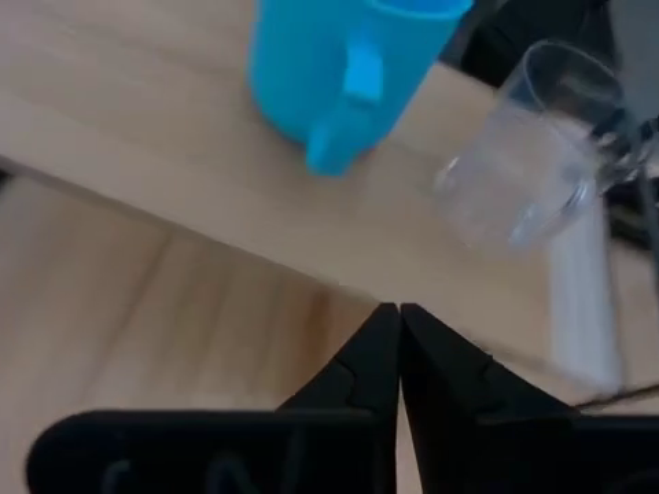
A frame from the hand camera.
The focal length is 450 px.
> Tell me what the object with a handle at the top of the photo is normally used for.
Holding drinks
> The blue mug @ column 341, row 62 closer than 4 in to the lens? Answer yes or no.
No
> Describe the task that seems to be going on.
A gripper seems to be moving near drinkware on a wooden surface, perhaps to pick up a piece.
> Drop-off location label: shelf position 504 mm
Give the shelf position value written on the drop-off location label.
504 mm
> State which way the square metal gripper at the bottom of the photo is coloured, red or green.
Neither; the gripper is black.
